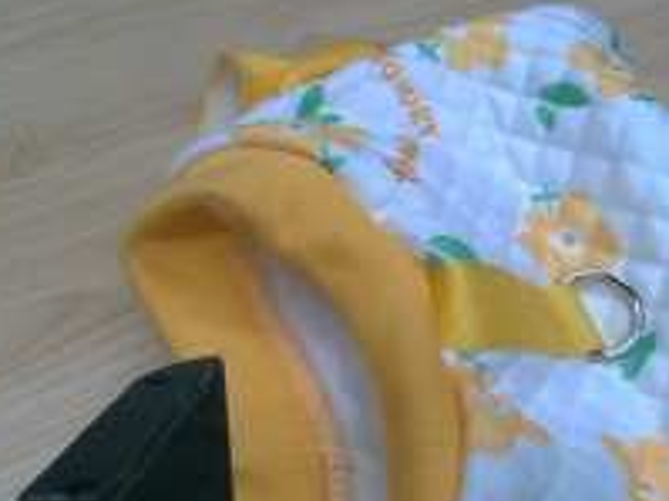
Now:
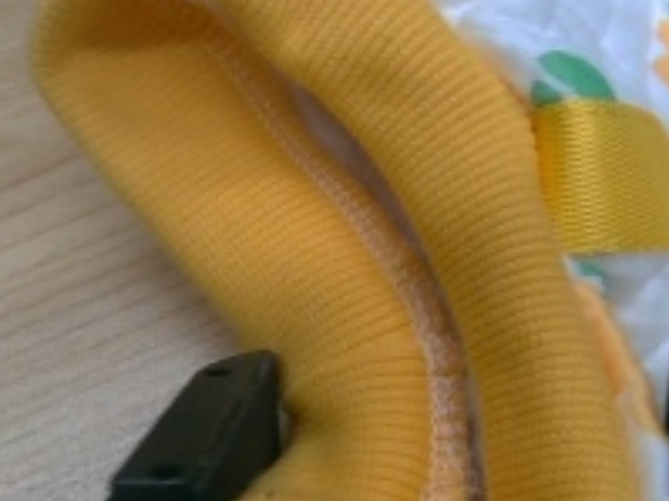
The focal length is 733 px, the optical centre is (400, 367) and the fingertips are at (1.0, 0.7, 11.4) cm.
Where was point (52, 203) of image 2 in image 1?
[128, 335]
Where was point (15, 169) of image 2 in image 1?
[104, 313]
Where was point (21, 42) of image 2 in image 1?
[109, 229]
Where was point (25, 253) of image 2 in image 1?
[111, 369]
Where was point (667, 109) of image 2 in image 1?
[524, 265]
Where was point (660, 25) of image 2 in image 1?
[526, 211]
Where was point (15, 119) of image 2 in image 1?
[102, 279]
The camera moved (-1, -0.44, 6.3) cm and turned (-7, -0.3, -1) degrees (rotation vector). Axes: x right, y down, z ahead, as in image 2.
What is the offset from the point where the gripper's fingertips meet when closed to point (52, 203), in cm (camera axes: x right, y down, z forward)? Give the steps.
Match in image 1: (128, 335)
Lens distortion: small
With the camera's turn undone = (128, 335) rotated by (7, 0.3, 1) degrees = (130, 240)
Parallax in x = 130 - 52 = 78 px
Pixels from centre = 130 - 400 = -270 px
Depth = (focal length · move right - pixels from centre · move ahead) / parallax = (733 · (-1) - (-270) · 6.3) / 78 = (-733 - (-1701)) / 78 = 968 / 78 = 12.4 cm
Right of the camera = (x - centre x) · depth / focal length = (52 - 400) · 12.4 / 733 = -5.9 cm
Down from the camera = (y - centre y) · depth / focal length = (203 - 367) · 12.4 / 733 = -2.8 cm
Offset = (right, down, depth) - fingertips = (-5.9, -2.8, 12.4) - (1.0, 0.7, 11.4) = (-6.9, -3.5, 1.0) cm
Between the fingers? no
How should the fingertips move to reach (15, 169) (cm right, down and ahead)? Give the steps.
Match in image 1: (104, 313)
Lens distortion: small
With the camera's turn undone = (104, 313) rotated by (7, 0.3, 1) degrees = (105, 217)
Parallax in x = 105 - 15 = 90 px
Pixels from centre = 105 - 400 = -295 px
Depth = (focal length · move right - pixels from centre · move ahead) / parallax = (733 · (-1) - (-295) · 6.3) / 90 = (-733 - (-1858.5)) / 90 = 1125.5 / 90 = 12.5 cm
Right of the camera = (x - centre x) · depth / focal length = (15 - 400) · 12.5 / 733 = -6.6 cm
Down from the camera = (y - centre y) · depth / focal length = (169 - 367) · 12.5 / 733 = -3.4 cm
Offset = (right, down, depth) - fingertips = (-6.6, -3.4, 12.5) - (1.0, 0.7, 11.4) = (-7.6, -4.1, 1.1) cm
Between the fingers? no
